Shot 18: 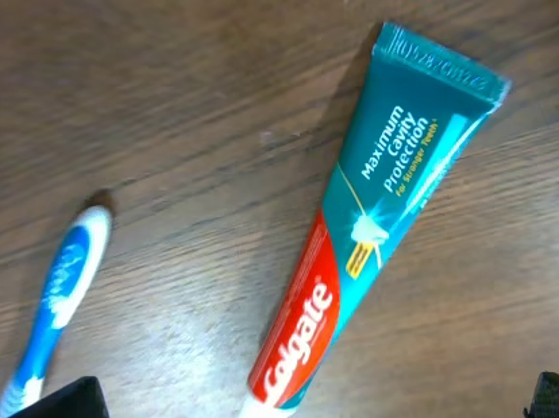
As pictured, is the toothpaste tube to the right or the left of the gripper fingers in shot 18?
Right.
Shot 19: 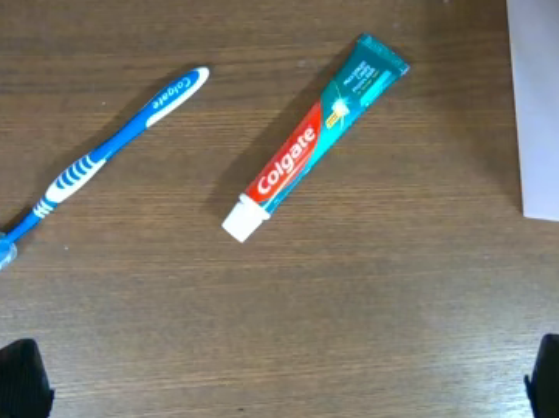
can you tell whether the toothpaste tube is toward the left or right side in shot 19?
Right.
